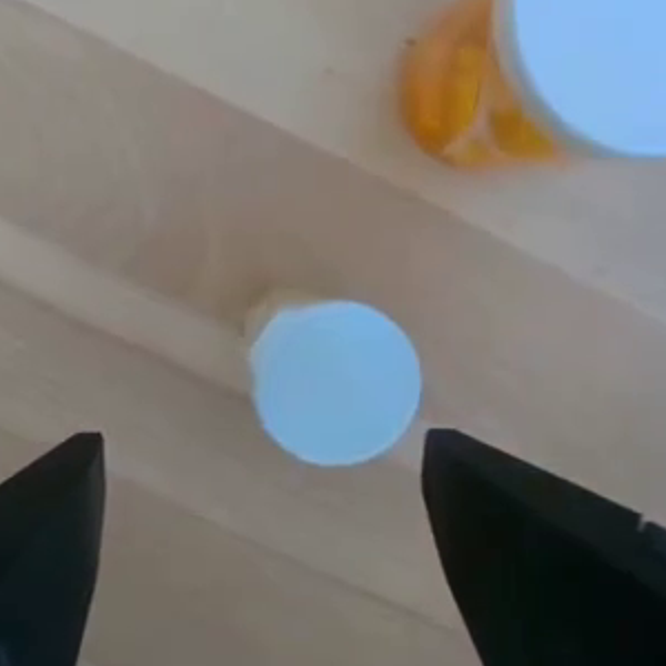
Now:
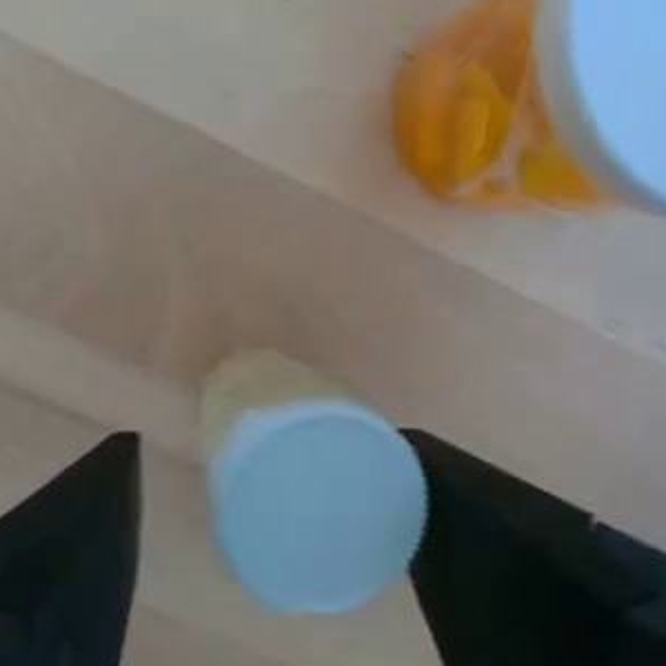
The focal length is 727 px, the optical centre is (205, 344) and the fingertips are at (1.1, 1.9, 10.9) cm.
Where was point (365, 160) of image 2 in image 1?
[374, 128]
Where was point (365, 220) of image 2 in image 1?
[375, 181]
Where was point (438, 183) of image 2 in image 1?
[432, 143]
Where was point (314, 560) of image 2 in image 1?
[332, 424]
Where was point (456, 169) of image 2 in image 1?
[451, 133]
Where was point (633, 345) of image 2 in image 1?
[612, 291]
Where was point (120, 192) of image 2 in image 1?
[169, 159]
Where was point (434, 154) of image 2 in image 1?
[432, 121]
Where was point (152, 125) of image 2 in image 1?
[195, 102]
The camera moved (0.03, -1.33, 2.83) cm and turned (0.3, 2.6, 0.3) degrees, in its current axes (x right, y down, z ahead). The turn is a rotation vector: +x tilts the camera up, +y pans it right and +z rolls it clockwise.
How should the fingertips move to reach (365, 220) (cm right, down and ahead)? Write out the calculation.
Match in image 1: (375, 181)
Lens distortion: small
With the camera's turn undone = (375, 181) rotated by (-0.3, -2.6, -0.3) degrees = (340, 186)
Disparity in y = 186 − 220 = -34 px
Pixels from centre = 186 − 344 = -158 px
Depth = (focal length × move down − pixels from centre × move ahead) / disparity = (727 × (-1.33) − (-158) × 2.83) / (-34) = (-966.91 − (-447.14)) / (-34) = -519.77 / (-34) = 15.3 cm
Right of the camera = (x − centre x) × depth / focal length = (365 − 205) × 15.3 / 727 = 3.4 cm
Down from the camera = (y − centre y) × depth / focal length = (220 − 344) × 15.3 / 727 = -2.6 cm
From the fingertips = (right, down, depth) − fingertips = (3.4, -2.6, 15.3) − (1.1, 1.9, 10.9) = (2.3, -4.5, 4.4) cm
Between the fingers? no
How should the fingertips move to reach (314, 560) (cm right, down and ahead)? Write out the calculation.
Match in image 1: (332, 424)
Lens distortion: small
With the camera's turn undone = (332, 424) rotated by (-0.3, -2.6, -0.3) degrees = (299, 427)
Disparity in y = 427 − 560 = -133 px
Pixels from centre = 427 − 344 = 83 px
Depth = (focal length × move down − pixels from centre × move ahead) / disparity = (727 × (-1.33) − 83 × 2.83) / (-133) = (-966.91 − 234.89) / (-133) = -1201.8 / (-133) = 9.0 cm
Right of the camera = (x − centre x) × depth / focal length = (314 − 205) × 9.0 / 727 = 1.3 cm
Down from the camera = (y − centre y) × depth / focal length = (560 − 344) × 9.0 / 727 = 2.7 cm
From the fingertips = (right, down, depth) − fingertips = (1.3, 2.7, 9.0) − (1.1, 1.9, 10.9) = (0.2, 0.8, -1.9) cm
Between the fingers? yes
